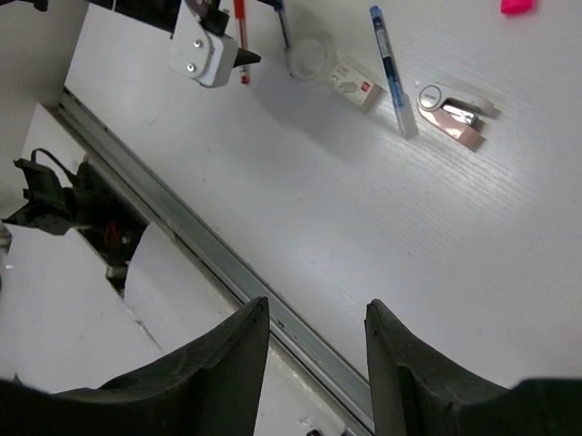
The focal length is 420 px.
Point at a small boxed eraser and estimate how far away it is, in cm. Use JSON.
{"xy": [352, 82], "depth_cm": 43.1}
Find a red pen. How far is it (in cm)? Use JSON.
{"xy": [245, 74], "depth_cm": 51.9}
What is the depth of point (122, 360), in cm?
67.2
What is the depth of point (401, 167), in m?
0.421
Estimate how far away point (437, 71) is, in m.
0.400
